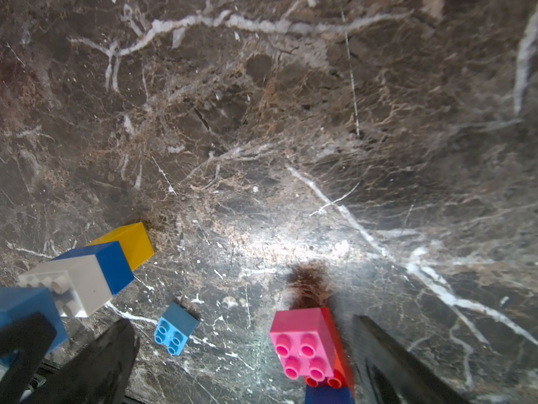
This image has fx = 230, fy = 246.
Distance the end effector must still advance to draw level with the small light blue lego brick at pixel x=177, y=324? approximately 80 mm
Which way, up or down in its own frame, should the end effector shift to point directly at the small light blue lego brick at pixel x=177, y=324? down
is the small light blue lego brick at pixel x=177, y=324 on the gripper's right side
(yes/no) no
